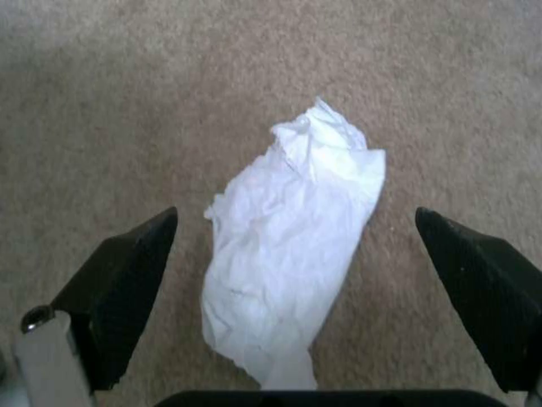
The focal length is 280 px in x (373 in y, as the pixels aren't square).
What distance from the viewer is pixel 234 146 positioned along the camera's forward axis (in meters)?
0.16

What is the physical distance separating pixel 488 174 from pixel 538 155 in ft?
0.13

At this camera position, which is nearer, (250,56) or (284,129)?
(284,129)

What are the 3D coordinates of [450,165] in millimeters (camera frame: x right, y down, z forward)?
(105, -17, 159)

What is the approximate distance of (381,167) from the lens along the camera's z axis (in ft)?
0.47

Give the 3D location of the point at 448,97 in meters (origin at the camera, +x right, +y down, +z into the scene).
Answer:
(0.117, -0.052, 0.178)

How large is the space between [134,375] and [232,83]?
13.5 centimetres

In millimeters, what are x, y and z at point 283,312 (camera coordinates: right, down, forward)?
(5, 32, 107)

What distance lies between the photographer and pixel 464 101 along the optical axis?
0.18m

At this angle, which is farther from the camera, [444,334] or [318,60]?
[318,60]

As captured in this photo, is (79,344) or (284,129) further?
(284,129)

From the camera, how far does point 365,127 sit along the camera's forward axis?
0.17 metres

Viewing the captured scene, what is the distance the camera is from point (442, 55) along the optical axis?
192mm

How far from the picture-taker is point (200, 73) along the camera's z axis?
0.18 m

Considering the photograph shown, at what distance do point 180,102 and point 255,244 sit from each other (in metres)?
0.10

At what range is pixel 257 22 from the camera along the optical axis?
20.0cm

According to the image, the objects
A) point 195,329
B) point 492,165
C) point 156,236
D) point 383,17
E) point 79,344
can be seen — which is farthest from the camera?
point 383,17

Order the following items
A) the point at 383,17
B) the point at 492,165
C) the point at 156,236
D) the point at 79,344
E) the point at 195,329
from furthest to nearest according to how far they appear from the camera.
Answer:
1. the point at 383,17
2. the point at 492,165
3. the point at 195,329
4. the point at 156,236
5. the point at 79,344

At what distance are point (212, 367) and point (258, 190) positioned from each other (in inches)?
2.45

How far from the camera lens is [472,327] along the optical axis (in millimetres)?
89

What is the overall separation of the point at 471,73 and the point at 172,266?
21.5cm

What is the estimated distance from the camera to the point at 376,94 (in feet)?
0.58

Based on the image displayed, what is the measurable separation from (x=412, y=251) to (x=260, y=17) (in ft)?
0.52
